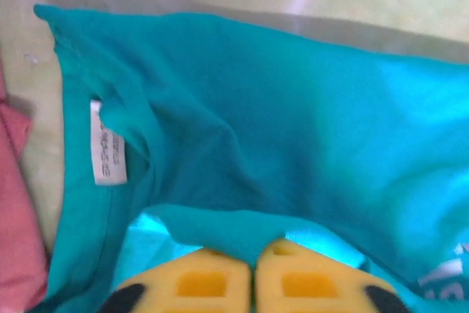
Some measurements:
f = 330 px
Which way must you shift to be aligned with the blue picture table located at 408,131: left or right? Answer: Blue picture table not visible
